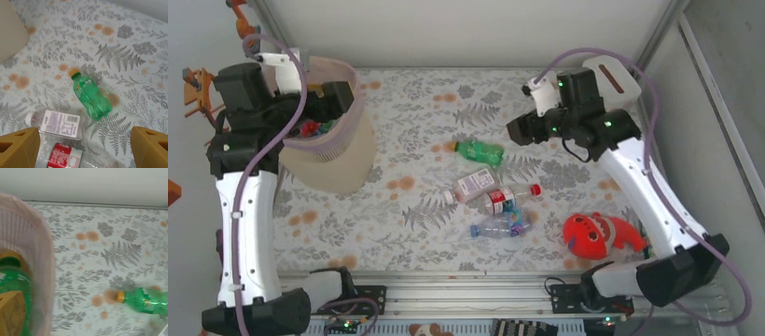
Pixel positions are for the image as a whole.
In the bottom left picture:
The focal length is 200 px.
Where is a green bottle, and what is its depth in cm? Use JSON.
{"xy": [149, 300], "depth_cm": 49.4}
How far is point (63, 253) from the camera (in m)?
0.56
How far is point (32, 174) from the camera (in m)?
0.61
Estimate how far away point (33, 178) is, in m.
0.62
